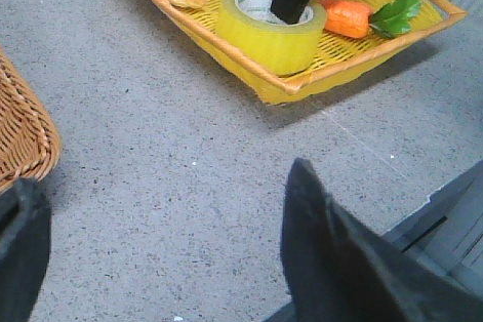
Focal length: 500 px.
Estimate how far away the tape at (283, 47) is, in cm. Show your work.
Physical span ~ 10.6 cm
Edges: (221, 6), (317, 47)
Apparent span = sqrt((317 - 221)**2 + (47 - 6)**2) = 104 px
Depth = focal length * physical span / apparent span = 500 * 10.6 / 104 = 51.0 cm
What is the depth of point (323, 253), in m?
0.093
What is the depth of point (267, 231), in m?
0.383
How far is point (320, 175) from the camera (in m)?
0.431
